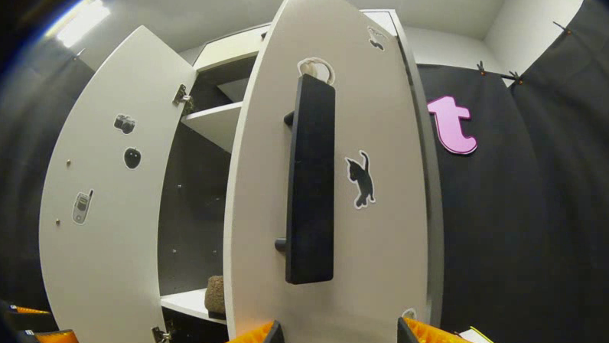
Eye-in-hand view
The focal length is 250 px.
Depth order question: does point [199, 208] come after point [443, 143] going away from the camera?
=> no
If you measured straight from point [465, 229] to point [446, 186] with a ruler, what would you get (cm)? A rough figure will do. Say it as you would aloud.
=> seventeen centimetres
What is the Euclidean distance between point [219, 149] and point [199, 208] (cm)? A rough figure will do. Say it as you would aloud.
=> twenty-two centimetres
Please determine whether point [426, 74] is closer to the camera than point [446, 186].
=> no
What is the depth value of point [219, 149] (cm)? A rough figure will do. Say it as you would aloud.
=> seventy-three centimetres
Find the depth of point [525, 93]. I need it in cm. A rough figure will do. Say it as you would aloud.
=> seventy-two centimetres
what is distance of point [465, 229] to the camera
I need it in cm. A rough figure will do. Say it as you would aloud.
=> sixty-four centimetres
